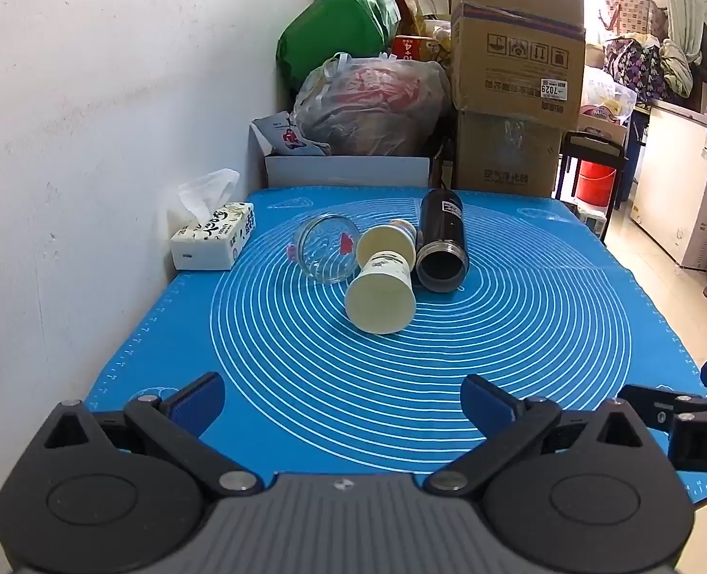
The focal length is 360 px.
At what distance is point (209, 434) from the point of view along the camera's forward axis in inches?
10.41

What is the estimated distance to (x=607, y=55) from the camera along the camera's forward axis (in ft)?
5.440

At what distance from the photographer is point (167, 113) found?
424 millimetres

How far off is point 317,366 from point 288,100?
903 millimetres

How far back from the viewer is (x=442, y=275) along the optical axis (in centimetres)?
40.9

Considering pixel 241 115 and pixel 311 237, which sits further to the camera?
pixel 241 115

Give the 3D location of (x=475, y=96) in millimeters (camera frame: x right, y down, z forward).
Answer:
(241, -375, 607)

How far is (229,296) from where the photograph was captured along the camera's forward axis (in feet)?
1.407

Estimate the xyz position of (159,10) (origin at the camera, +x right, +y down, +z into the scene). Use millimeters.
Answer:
(-268, -390, 332)

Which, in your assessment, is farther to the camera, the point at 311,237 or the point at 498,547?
the point at 311,237

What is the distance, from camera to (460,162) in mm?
776

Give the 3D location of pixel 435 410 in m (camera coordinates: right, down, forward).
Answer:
(0.070, 0.104, 0.285)

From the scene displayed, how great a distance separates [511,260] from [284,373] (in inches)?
14.20

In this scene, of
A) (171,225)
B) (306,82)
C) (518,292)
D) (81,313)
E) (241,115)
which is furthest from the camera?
(306,82)

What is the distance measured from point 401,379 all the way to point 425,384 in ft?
0.071

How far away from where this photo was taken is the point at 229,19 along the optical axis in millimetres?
532

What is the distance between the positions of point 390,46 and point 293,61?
0.372 metres

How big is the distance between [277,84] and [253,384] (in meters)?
0.842

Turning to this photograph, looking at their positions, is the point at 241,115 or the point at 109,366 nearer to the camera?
the point at 109,366

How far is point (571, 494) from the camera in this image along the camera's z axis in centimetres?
4.9

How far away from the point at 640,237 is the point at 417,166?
72.82 inches

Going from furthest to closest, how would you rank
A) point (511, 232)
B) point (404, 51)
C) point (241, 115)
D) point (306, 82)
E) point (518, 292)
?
1. point (404, 51)
2. point (306, 82)
3. point (241, 115)
4. point (511, 232)
5. point (518, 292)

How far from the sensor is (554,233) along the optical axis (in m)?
0.568
